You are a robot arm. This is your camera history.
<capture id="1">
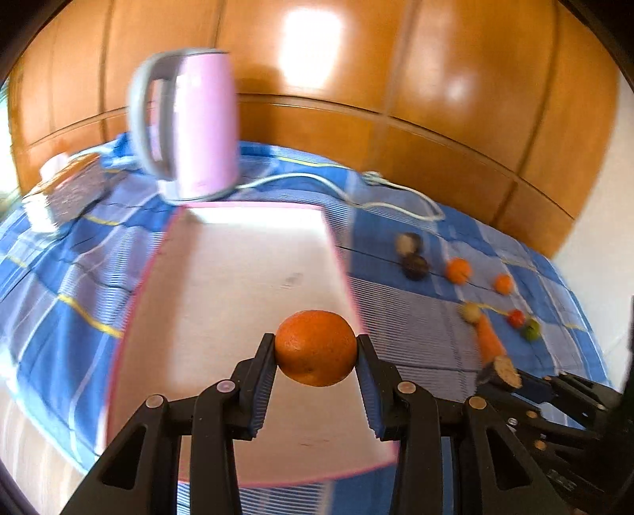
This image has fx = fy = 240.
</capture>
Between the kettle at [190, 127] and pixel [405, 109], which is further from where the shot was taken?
Pixel [405, 109] sits farther back.
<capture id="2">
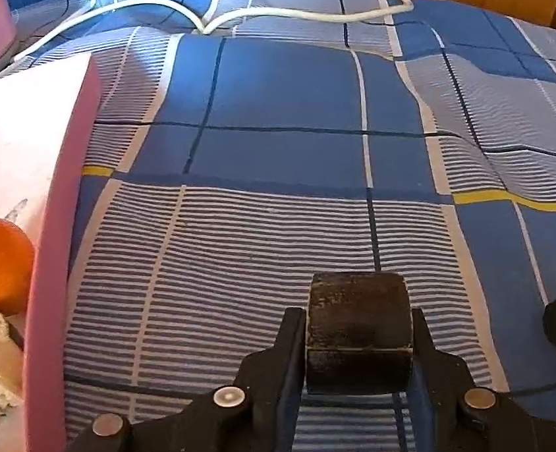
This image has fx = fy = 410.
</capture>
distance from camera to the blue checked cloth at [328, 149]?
About 0.221 metres.
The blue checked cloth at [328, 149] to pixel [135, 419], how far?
I get 0.166 metres.
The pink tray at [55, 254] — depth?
Approximately 0.149 metres.
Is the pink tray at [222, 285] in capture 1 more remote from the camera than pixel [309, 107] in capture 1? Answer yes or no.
No
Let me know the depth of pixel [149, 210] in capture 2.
Roughly 0.191 metres from the viewpoint.
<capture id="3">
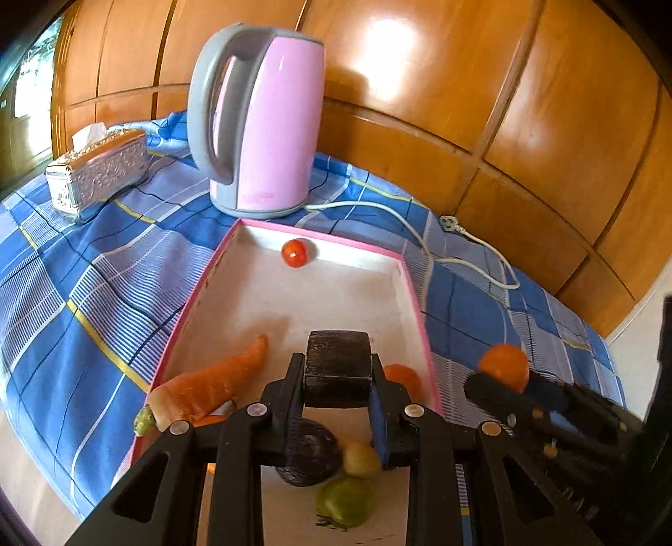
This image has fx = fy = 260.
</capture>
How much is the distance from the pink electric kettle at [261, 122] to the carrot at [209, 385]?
0.252 metres or so.
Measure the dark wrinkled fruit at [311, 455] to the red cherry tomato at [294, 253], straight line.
It comes to 0.183 metres.
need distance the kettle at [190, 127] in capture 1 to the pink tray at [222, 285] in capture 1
Close to 0.222 metres.
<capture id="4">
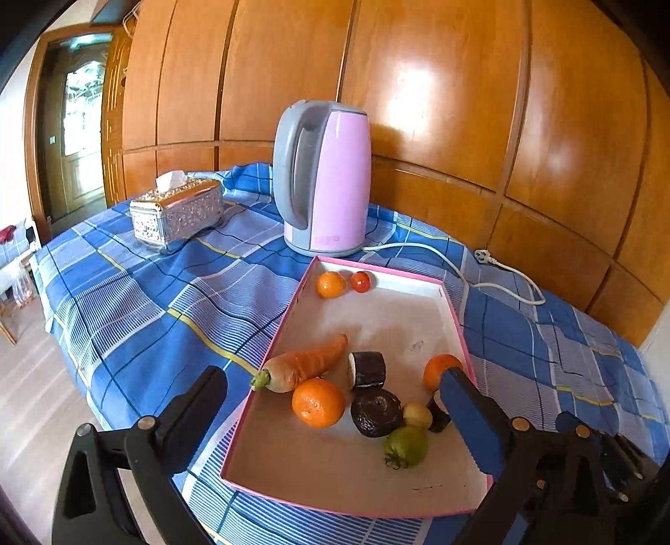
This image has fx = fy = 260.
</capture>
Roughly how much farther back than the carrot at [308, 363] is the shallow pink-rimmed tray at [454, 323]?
The gap is 0.078 metres.
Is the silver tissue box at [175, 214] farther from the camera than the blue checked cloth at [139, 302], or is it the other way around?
The silver tissue box lies farther out.
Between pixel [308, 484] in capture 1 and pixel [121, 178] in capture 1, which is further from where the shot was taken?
Farther: pixel [121, 178] in capture 1
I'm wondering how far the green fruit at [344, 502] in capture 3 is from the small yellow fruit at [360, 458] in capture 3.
Roughly 0.030 metres in a straight line.
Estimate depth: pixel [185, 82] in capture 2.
About 0.261 metres.
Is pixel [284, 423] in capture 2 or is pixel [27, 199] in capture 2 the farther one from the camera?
Pixel [27, 199] in capture 2 is deeper.
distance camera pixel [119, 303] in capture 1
About 0.184 metres.
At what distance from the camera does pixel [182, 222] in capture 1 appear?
Maybe 0.273 metres.
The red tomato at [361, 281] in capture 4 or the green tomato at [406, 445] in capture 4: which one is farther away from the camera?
The red tomato is farther.
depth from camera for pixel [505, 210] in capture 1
About 0.499 metres.
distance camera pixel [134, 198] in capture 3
Estimated at 0.293 metres.
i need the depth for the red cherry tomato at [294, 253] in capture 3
I'd say 0.250 metres.
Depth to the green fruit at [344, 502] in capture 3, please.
It's roughly 0.105 metres from the lens.
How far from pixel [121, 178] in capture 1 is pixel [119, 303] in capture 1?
roughly 0.378 metres
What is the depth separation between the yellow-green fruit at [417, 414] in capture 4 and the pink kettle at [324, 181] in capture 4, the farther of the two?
I'd say 0.162 metres.
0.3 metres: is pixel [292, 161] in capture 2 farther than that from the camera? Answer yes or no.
No
